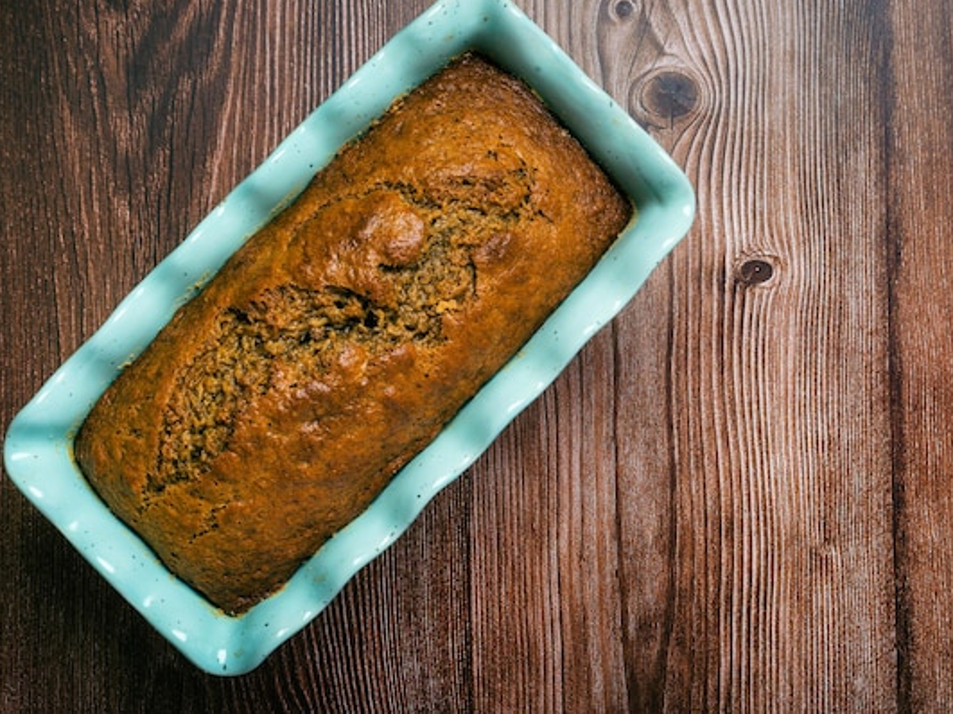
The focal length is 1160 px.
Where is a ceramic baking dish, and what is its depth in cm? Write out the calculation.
Position in the image: (264, 203)
Edge pixels: (97, 569), (593, 85)
Size in the image = √((593 − 97)² + (569 − 85)²) = 693 px
True size ≈ 26.3 cm
Depth = focal length × true size ÷ size in the image = 1160 × 26.3 ÷ 693 = 44.0 cm
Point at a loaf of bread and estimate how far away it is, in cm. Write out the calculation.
Position in the image: (350, 334)
Edge pixels: (146, 539), (555, 119)
Size in the image = √((555 − 146)² + (539 − 119)²) = 586 px
True size ≈ 21.8 cm
Depth = focal length × true size ÷ size in the image = 1160 × 21.8 ÷ 586 = 43.2 cm
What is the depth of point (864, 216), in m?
0.51
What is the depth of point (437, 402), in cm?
43.6
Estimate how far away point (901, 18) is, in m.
0.51
